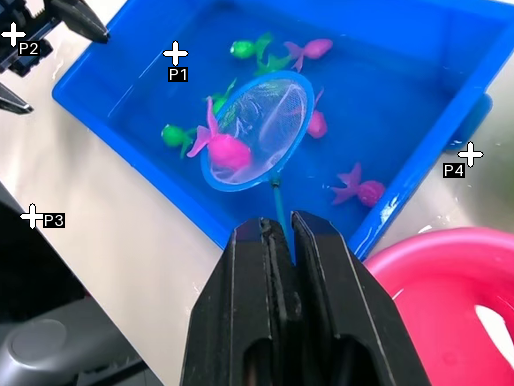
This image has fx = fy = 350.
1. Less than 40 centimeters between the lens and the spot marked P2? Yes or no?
Yes
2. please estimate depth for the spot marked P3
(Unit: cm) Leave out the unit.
38.8
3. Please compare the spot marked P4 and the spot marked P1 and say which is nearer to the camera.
spot marked P4
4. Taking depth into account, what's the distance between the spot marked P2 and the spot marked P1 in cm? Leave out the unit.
13.3
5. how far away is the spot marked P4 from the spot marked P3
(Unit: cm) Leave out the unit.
42.9
